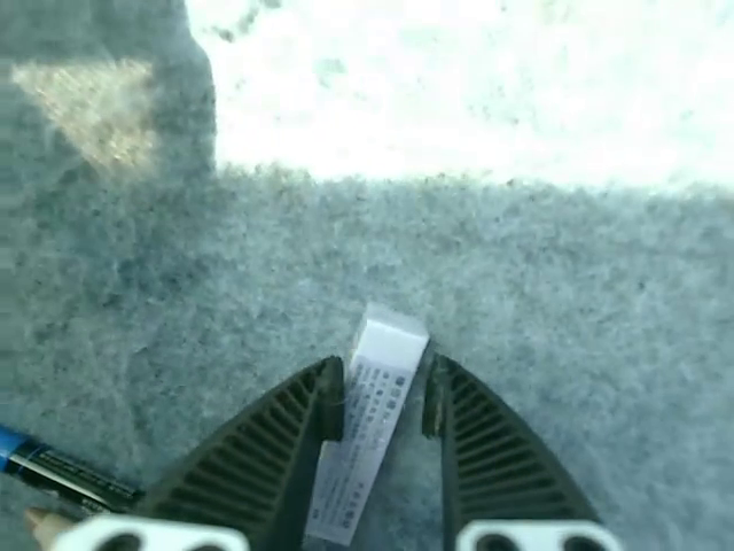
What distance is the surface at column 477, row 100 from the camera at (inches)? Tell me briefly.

The depth of the surface at column 477, row 100 is 4.8 inches.

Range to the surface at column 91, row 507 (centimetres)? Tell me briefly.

The surface at column 91, row 507 has a depth from the camera of 14.5 centimetres.

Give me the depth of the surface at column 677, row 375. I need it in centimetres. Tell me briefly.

The camera sees the surface at column 677, row 375 at a depth of 13.2 centimetres.

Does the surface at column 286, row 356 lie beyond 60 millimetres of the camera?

Yes.

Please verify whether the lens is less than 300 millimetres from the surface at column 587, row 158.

Yes.

